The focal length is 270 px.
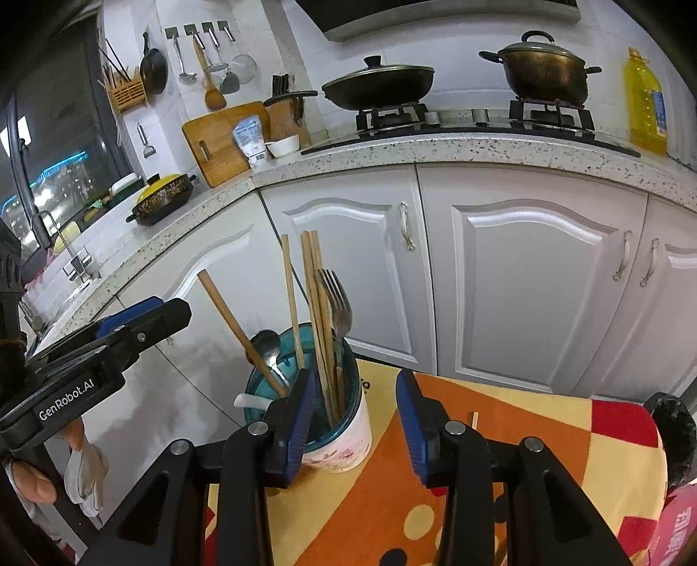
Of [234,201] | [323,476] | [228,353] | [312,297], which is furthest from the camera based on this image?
[228,353]

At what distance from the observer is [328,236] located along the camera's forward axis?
66.6 cm

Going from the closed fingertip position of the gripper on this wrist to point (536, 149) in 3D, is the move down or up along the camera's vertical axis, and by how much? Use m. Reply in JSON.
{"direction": "up", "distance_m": 0.270}

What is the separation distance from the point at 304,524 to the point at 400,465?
0.134 meters

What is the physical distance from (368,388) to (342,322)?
15.8cm

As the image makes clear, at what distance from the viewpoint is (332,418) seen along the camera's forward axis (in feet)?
0.884

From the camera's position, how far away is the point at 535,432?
0.772 feet

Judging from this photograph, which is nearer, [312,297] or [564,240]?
[312,297]

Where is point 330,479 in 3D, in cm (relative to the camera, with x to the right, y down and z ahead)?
(-2.5, 20.2, 27.1)

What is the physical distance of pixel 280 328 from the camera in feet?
2.796

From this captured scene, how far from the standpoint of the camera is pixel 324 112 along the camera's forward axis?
0.936 m

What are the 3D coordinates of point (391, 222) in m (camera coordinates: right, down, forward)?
(0.084, -0.181, 0.540)

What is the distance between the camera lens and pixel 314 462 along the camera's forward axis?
0.706 ft

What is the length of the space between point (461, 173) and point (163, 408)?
2.748 ft

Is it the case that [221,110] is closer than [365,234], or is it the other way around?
[365,234]

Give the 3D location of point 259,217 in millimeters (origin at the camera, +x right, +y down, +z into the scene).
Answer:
(-259, -258, 696)

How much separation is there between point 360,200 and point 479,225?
9.85 inches

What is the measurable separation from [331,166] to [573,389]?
85.1 cm

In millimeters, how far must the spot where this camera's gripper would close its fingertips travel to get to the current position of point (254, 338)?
146

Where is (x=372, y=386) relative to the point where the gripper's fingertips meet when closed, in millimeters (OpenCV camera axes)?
(28, 71, 230)

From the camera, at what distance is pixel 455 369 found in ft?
2.524

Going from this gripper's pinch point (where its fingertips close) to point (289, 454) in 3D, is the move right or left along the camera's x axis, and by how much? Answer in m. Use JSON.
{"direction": "left", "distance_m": 0.021}

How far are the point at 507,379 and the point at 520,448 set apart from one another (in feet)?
2.423

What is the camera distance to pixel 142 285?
0.452 metres

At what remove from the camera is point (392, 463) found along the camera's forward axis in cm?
27.0

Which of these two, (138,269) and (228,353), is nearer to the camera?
(138,269)

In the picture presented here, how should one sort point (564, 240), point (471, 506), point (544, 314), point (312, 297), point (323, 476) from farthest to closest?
point (544, 314), point (564, 240), point (323, 476), point (312, 297), point (471, 506)
